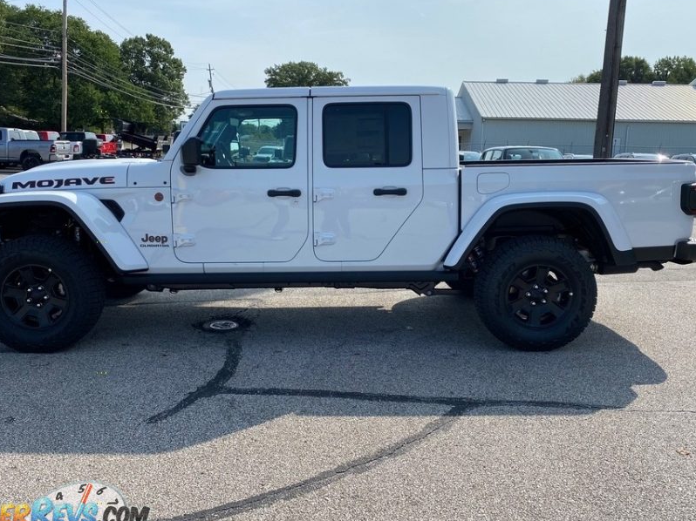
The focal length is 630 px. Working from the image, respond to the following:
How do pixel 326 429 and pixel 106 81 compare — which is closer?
pixel 326 429

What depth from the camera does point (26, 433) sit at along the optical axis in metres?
3.64

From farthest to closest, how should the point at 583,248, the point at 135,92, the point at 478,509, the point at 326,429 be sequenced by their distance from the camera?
the point at 135,92 → the point at 583,248 → the point at 326,429 → the point at 478,509

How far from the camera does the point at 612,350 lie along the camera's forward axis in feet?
17.1

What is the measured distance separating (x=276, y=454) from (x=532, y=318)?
2570 mm

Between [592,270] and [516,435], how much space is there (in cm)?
212

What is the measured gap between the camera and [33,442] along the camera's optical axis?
3537 millimetres

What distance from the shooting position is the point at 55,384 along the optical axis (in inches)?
173

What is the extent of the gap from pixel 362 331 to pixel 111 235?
2316 mm

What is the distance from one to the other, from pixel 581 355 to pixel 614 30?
34.6ft

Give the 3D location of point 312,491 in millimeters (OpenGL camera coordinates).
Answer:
(-172, -1125, -3061)

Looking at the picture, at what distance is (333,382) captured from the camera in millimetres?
4483

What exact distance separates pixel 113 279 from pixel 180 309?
1287mm

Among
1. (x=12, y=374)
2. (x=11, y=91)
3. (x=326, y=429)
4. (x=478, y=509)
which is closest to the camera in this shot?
(x=478, y=509)

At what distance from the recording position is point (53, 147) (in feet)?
95.2

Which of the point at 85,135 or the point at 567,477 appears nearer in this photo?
the point at 567,477

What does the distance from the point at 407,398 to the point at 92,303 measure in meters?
2.61

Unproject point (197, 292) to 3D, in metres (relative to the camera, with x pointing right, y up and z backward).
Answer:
(-1.74, -0.37, -7.23)

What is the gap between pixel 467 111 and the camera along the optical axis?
45.2m

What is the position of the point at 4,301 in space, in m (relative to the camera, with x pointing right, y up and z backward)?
(-2.76, -0.33, -5.00)

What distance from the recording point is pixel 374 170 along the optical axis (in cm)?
494

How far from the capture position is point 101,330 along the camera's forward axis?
5706mm
